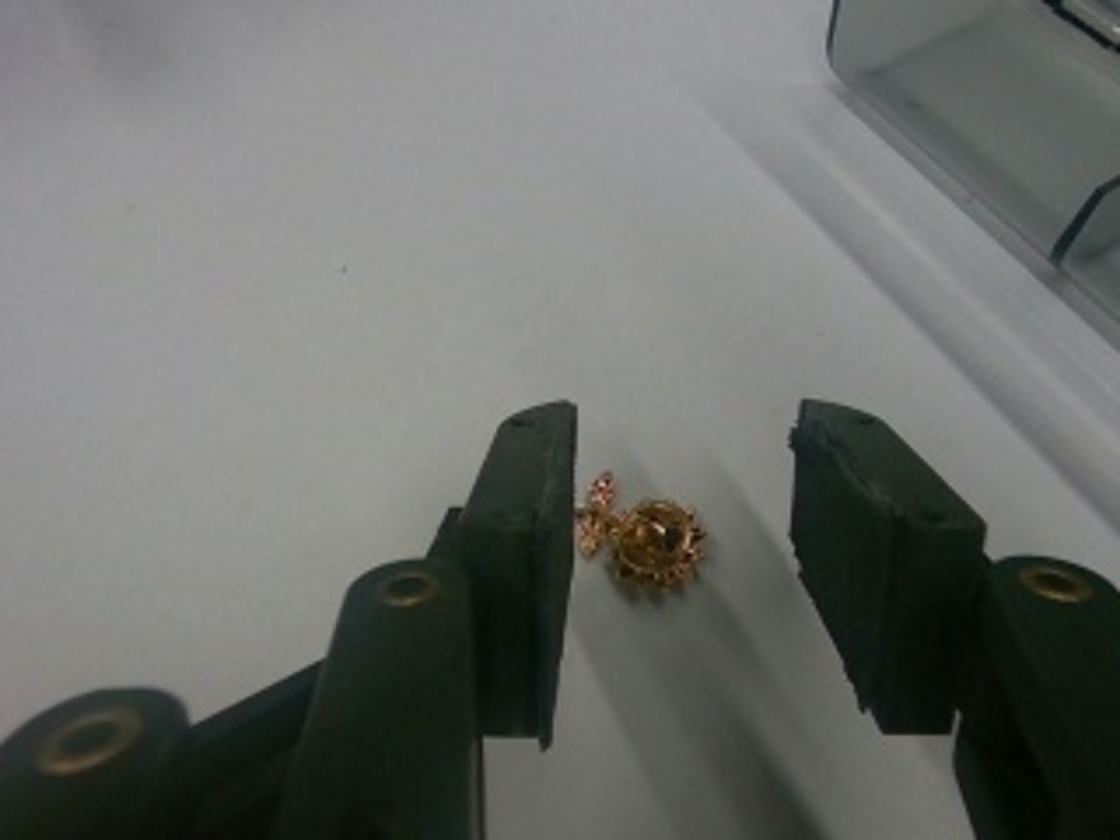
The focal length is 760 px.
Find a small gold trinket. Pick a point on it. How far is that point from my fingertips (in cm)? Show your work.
Where the fingertips would meet: pixel (678, 463), depth ≈ 11.2 cm
Small gold trinket: pixel (652, 533), depth ≈ 11.7 cm
Forward = object depth − fingertip depth = 11.7 − 11.2 = 0.5 cm
Right of the fingertips ≈ -0.4 cm
Down from the fingertips ≈ 1.1 cm
Straight-line distance = √(forward² + right² + down²) = √(0.5² + (-0.4)² + 1.1²) = 1.3 cm
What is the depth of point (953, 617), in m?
0.069
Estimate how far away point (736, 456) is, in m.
0.124
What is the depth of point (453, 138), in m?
0.161
